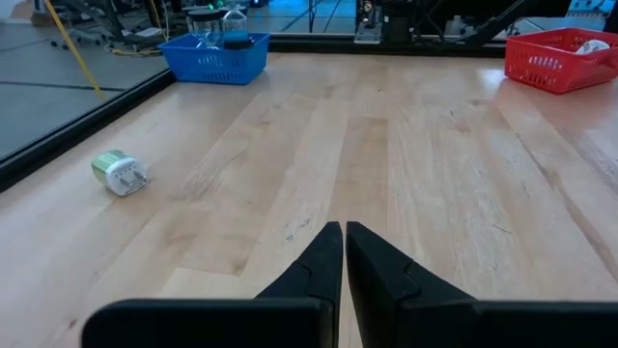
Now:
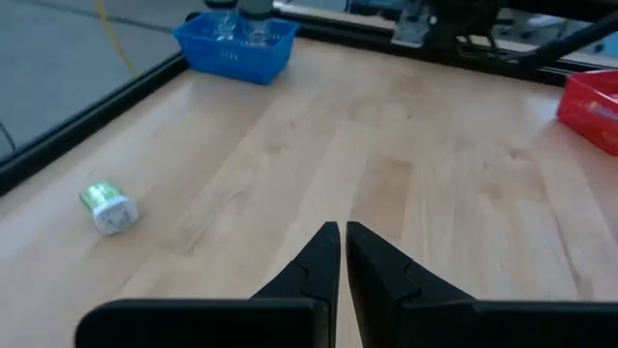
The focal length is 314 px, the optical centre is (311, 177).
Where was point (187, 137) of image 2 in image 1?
[183, 126]
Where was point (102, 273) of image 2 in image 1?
[119, 222]
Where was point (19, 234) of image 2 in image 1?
[36, 206]
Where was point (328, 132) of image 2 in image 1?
[310, 108]
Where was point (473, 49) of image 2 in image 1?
[425, 40]
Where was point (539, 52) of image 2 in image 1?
[480, 31]
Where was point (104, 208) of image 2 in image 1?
[117, 165]
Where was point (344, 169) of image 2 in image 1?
[328, 129]
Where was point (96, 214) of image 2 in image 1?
[109, 173]
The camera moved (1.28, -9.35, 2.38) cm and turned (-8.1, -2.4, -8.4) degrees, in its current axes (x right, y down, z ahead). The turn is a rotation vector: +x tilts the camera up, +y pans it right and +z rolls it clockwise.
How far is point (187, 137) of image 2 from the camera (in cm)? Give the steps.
Same point in image 1: (183, 126)
Lens distortion: small
With the camera's turn undone = (183, 126) rotated by (8.1, 2.4, 8.4) degrees = (206, 62)
Parallax in y = 62 − 137 = -75 px
Pixels from centre = 62 − 177 = -115 px
Depth = (focal length × move down − pixels from centre × move ahead) ÷ parallax = (314 × (-9.35) − (-115) × 2.38) ÷ (-75) = (-2935.9 − (-273.7)) ÷ (-75) = -2662.2 ÷ (-75) = 35.5 cm
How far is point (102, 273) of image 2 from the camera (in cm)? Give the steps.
Same point in image 1: (119, 222)
Lens distortion: small
With the camera's turn undone = (119, 222) rotated by (8.1, 2.4, 8.4) degrees = (136, 150)
Parallax in y = 150 − 273 = -123 px
Pixels from centre = 150 − 177 = -27 px
Depth = (focal length × move down − pixels from centre × move ahead) ÷ parallax = (314 × (-9.35) − (-27) × 2.38) ÷ (-123) = (-2935.9 − (-64.26)) ÷ (-123) = -2871.64 ÷ (-123) = 23.3 cm
